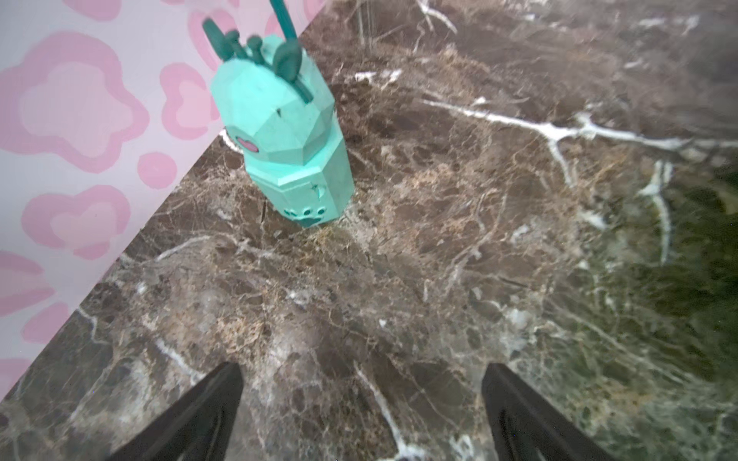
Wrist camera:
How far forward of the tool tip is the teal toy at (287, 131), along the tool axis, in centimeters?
6.0 cm
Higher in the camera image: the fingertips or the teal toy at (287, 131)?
the teal toy at (287, 131)
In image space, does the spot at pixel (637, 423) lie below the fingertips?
yes
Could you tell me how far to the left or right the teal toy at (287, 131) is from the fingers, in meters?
left by 0.033 m
